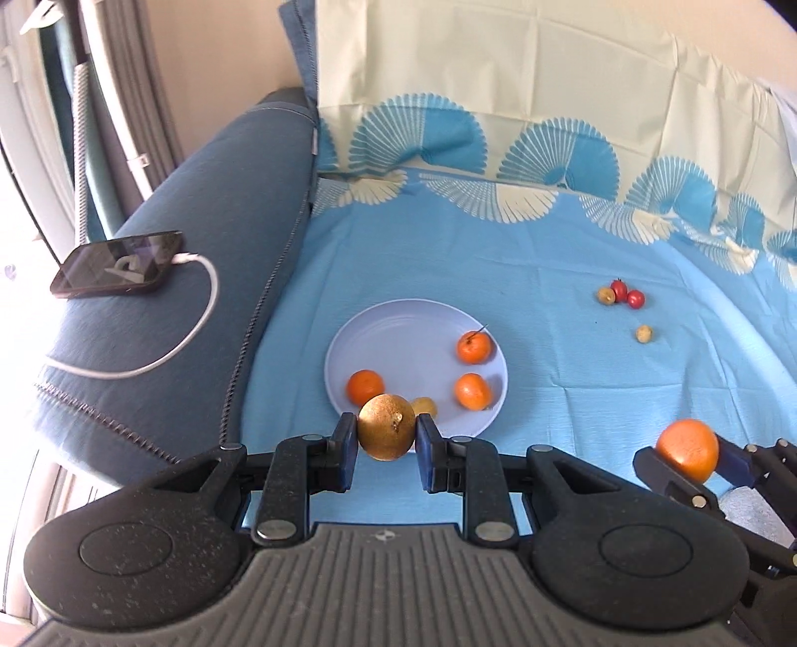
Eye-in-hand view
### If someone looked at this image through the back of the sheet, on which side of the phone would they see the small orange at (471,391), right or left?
left

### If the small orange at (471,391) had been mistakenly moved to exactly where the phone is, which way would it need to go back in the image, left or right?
right

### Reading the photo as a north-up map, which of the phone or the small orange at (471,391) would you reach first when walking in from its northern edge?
the phone

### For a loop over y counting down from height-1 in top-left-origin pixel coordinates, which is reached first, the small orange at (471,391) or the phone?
the small orange

